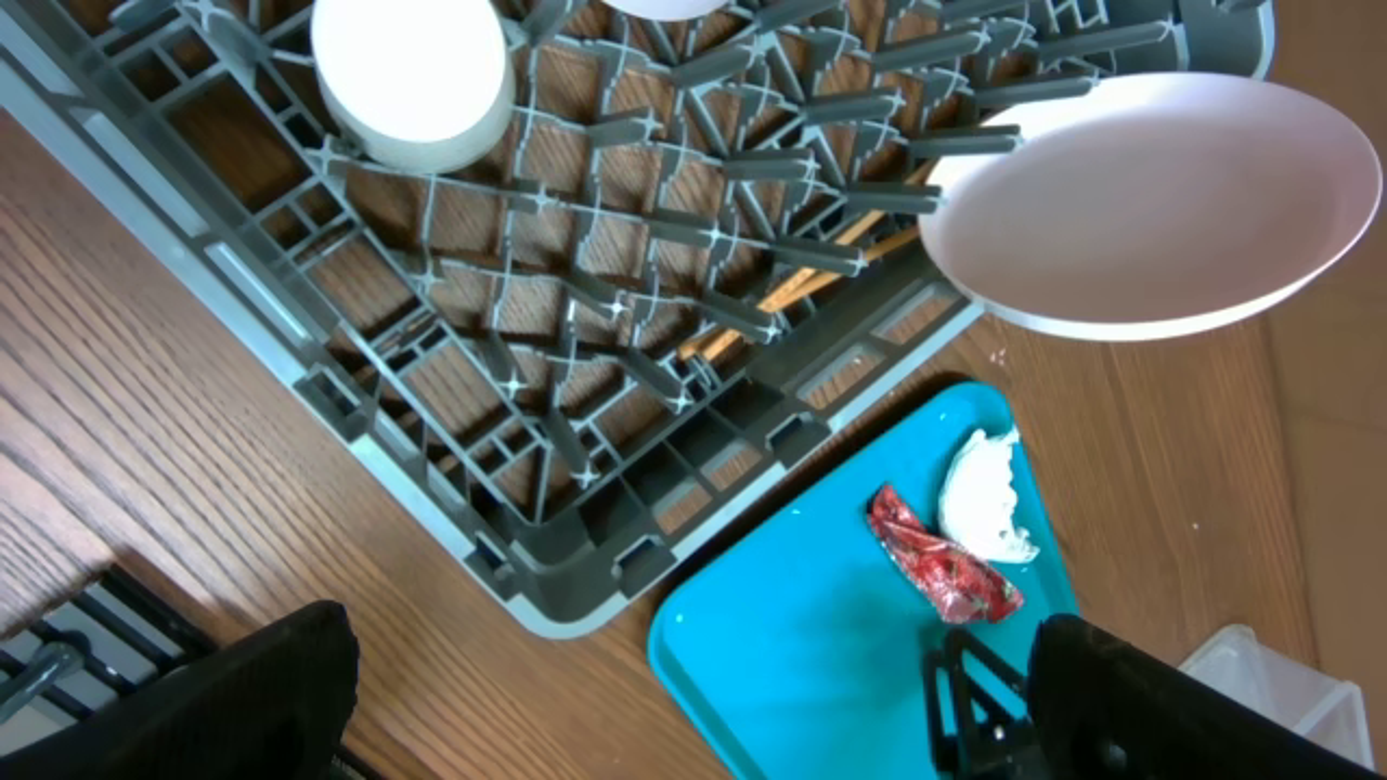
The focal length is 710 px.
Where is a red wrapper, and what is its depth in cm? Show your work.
Pixel: (961, 583)
Endpoints: (918, 588), (954, 544)
Span in the image = sqrt((954 - 918)**2 + (588 - 544)**2) = 57 px
Physical span ~ 4.1 cm
Depth = focal length * physical span / span in the image = 710 * 4.1 / 57 = 51.1 cm
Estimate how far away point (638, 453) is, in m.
0.396
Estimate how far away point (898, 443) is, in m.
0.485
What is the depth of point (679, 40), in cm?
34.9
